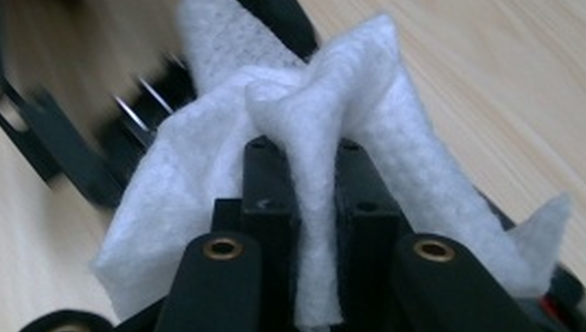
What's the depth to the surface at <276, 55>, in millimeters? I'd estimate 113 millimeters.
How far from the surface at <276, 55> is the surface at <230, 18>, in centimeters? Roughly 1.4 centimeters.
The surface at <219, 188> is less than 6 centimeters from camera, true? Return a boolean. false
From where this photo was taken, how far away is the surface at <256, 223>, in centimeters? Its depth is about 7.2 centimeters.
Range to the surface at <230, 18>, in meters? About 0.112 meters.
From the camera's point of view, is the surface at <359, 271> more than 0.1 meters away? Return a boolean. false
